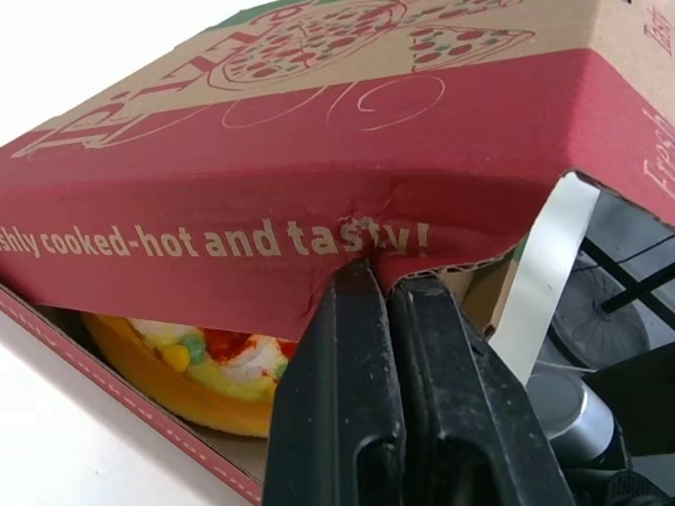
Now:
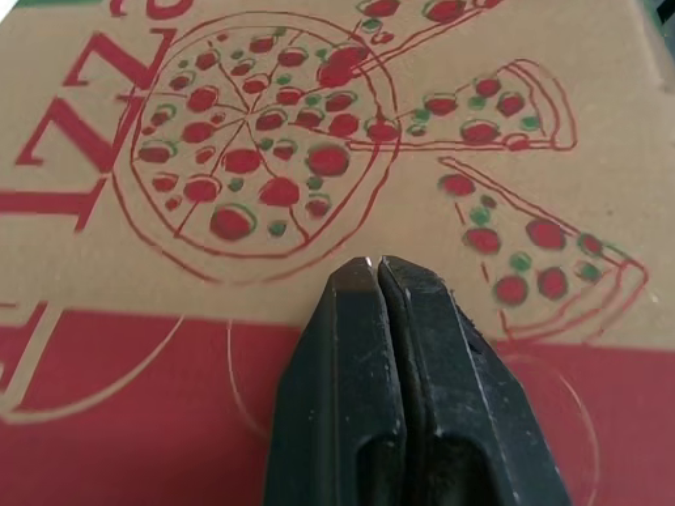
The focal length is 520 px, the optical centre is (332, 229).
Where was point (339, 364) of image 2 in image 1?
on the gripper
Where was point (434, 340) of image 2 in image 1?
on the gripper
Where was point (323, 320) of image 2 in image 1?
on the gripper
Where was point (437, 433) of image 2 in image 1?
on the gripper
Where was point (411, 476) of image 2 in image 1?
on the gripper
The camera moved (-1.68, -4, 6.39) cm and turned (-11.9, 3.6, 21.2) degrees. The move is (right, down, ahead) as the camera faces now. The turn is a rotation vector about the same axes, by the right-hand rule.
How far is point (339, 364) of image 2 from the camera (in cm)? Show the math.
Match in image 1: it moves with the camera, so can't triangulate
Estimated depth: about 6.5 cm
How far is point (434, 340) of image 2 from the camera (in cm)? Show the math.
Match in image 1: it moves with the camera, so can't triangulate
Estimated depth: about 6.8 cm
